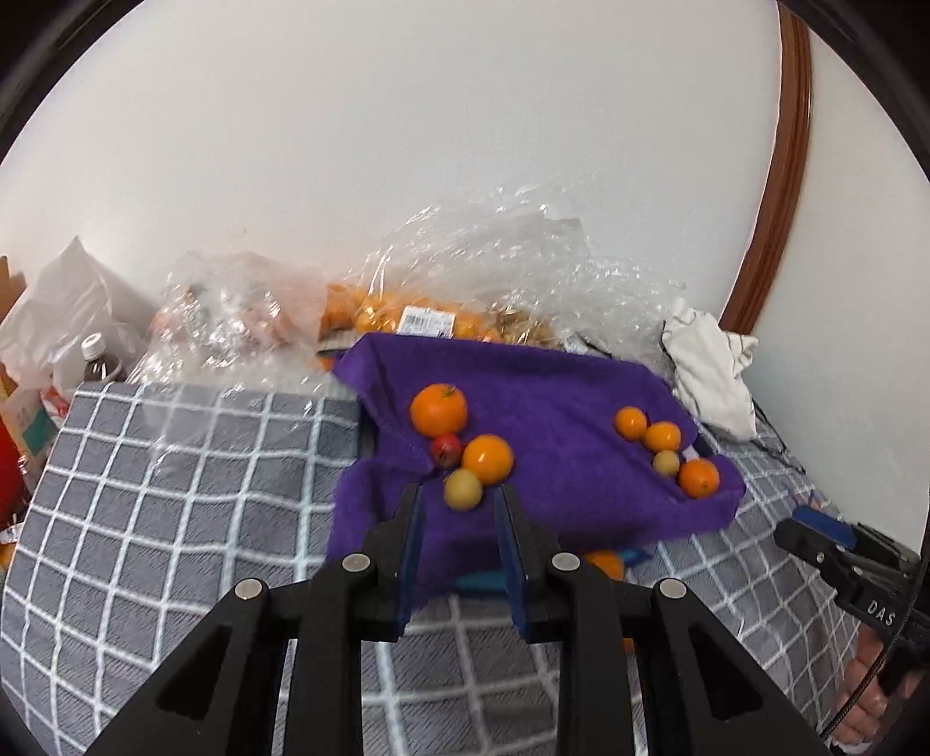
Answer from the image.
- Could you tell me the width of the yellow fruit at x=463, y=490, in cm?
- 2.5 centimetres
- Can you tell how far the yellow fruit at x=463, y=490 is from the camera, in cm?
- 21.7 centimetres
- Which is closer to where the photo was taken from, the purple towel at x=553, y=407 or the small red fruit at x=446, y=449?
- the small red fruit
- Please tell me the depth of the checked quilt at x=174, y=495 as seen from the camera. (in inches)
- 7.0 inches
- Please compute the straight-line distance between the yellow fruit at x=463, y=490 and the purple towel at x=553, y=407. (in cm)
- 16.1 centimetres
